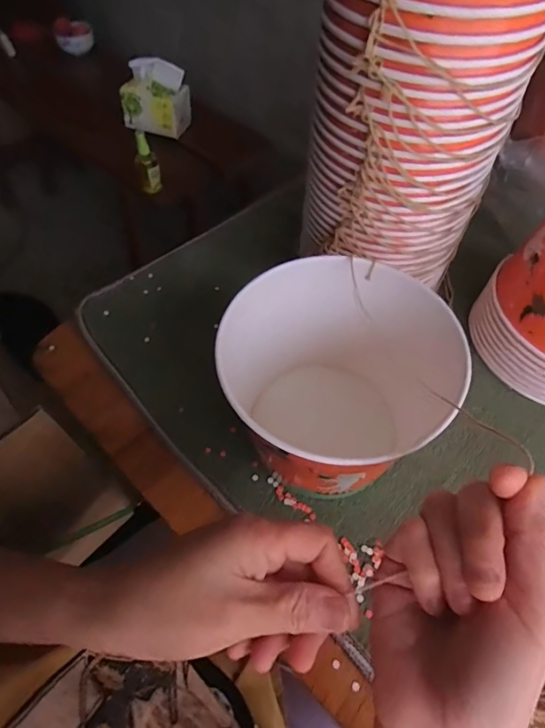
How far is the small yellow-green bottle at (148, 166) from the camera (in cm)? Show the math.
Endpoints: (137, 130), (155, 194)
Real span ~ 13.5 cm
Span in pixels = sqrt((155 - 137)**2 + (194 - 130)**2) = 66 px
Focal length ~ 430 px
Distance = focal length * real span / span in pixels = 430 * 13.5 / 66 = 88.0 cm
